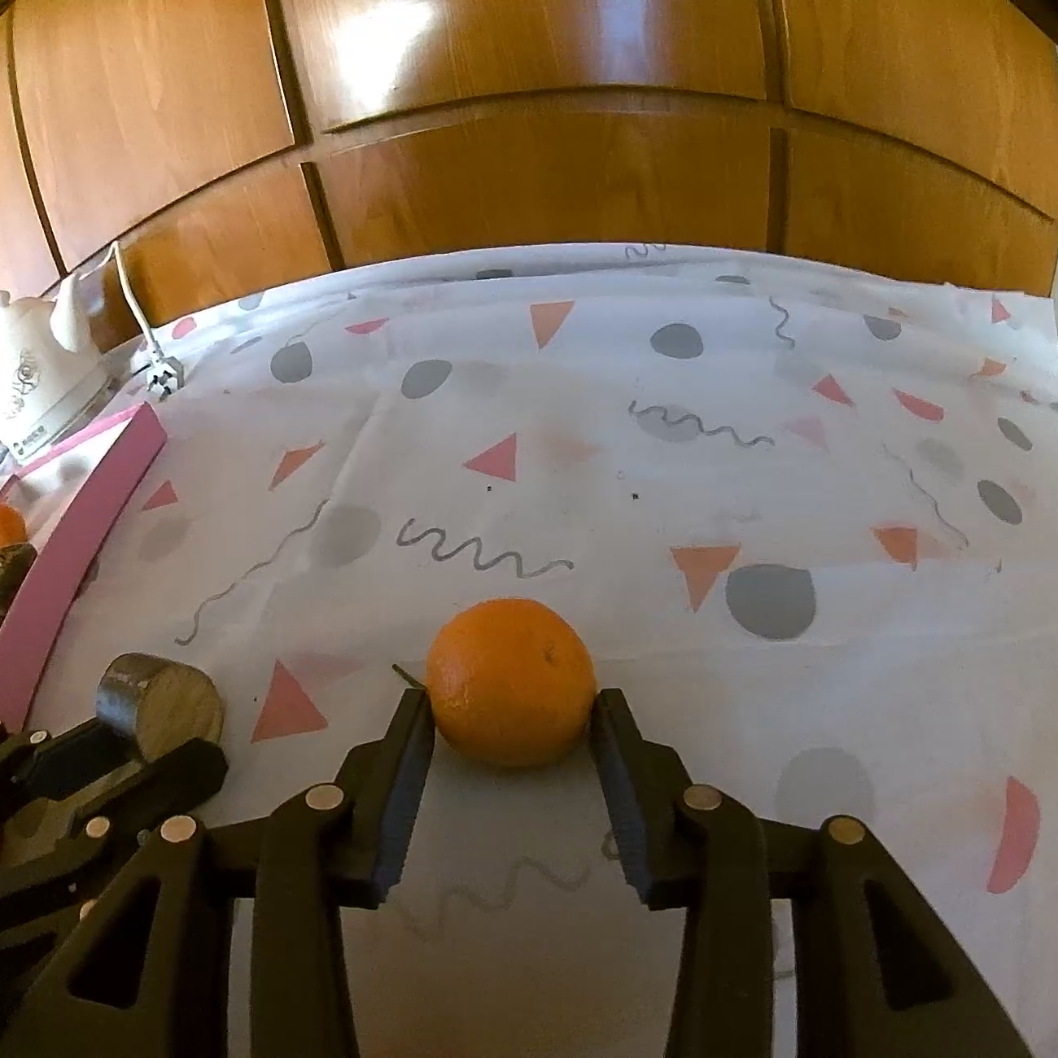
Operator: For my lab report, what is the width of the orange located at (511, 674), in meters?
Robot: 0.037
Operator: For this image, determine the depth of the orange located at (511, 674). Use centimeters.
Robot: 10.3
